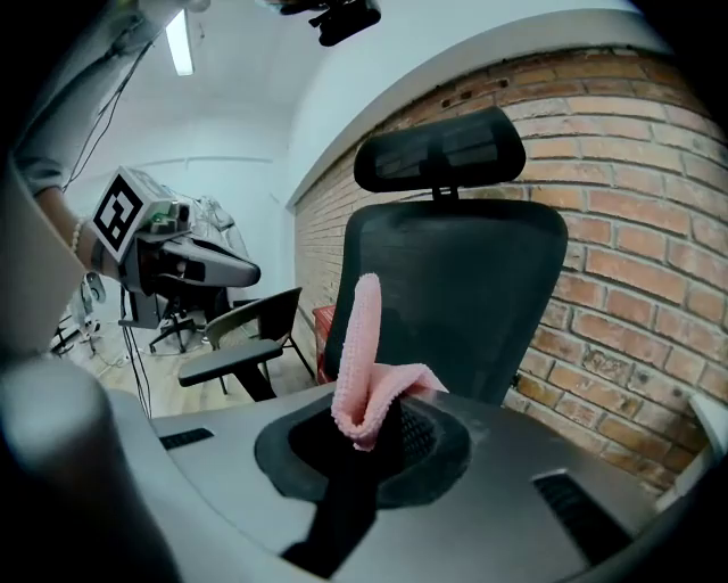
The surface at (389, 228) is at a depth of 17.7 in.
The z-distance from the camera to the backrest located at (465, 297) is 12.4 in.
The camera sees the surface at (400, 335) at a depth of 15.3 in.
